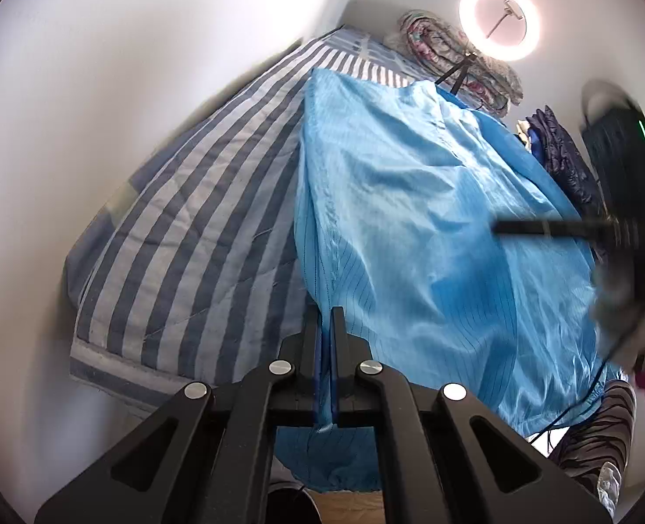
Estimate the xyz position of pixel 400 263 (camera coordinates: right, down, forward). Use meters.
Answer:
(0.054, 0.001, 0.183)

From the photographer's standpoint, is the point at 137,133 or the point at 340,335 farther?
the point at 137,133

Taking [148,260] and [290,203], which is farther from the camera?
[290,203]

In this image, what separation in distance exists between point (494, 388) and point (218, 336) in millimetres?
178

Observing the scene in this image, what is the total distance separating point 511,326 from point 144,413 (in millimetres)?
227

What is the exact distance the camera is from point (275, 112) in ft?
0.837

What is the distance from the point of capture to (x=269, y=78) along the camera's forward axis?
0.297m

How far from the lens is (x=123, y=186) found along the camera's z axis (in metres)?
0.162

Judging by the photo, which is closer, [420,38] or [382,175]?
[382,175]

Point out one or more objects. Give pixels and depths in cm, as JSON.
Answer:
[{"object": "striped bedding", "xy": [182, 240], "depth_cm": 14.9}, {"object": "blue garment", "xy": [410, 232], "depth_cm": 20.0}]

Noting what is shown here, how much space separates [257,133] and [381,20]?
1.460 metres

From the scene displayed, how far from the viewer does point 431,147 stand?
29.4 cm

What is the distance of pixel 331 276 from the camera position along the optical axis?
149mm

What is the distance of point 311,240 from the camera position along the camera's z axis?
5.94 inches

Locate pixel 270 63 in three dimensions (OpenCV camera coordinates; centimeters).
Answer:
(-9.5, -35.8, 38.7)

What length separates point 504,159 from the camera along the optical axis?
1.639ft

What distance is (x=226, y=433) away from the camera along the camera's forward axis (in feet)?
0.167

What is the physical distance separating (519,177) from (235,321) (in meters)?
0.625
